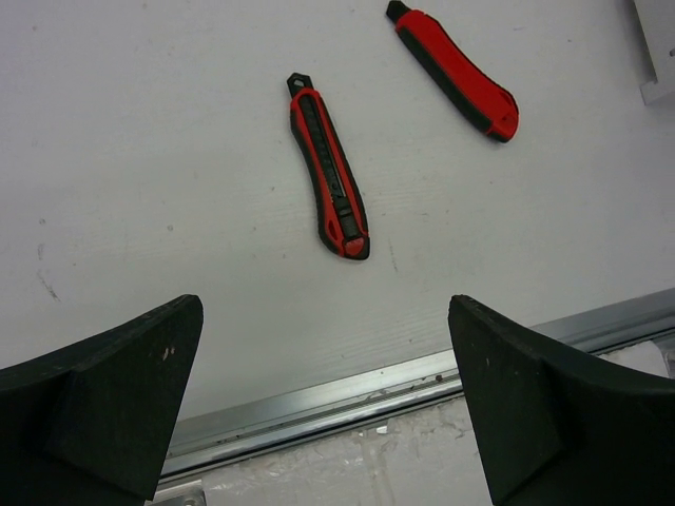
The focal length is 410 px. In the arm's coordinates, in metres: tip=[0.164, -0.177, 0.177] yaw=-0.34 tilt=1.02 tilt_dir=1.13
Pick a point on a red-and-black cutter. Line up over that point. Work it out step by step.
Red-and-black cutter: at (343, 226)
Where the gripper would land: (297, 308)
Gap right in the image ≈ 0.035 m
Gap up in the image ≈ 0.063 m
Image right, in the arm's axes = (cos(yaw), sin(yaw)) = (cos(-0.34), sin(-0.34)) = (0.943, -0.333)
Image up, in the arm's axes = (-sin(yaw), cos(yaw)) = (0.333, 0.943)
Move = gap right · image right + gap up · image up = 0.035 · (0.943, -0.333) + 0.063 · (0.333, 0.943) = (0.054, 0.048) m
Goal = tip + move = (0.164, -0.177) + (0.054, 0.048) = (0.218, -0.129) m
Distance to move = √(0.054² + 0.048²) = 0.072 m
Lined up before the move (within 0.02 m)? 0.072 ≥ 0.02, so no
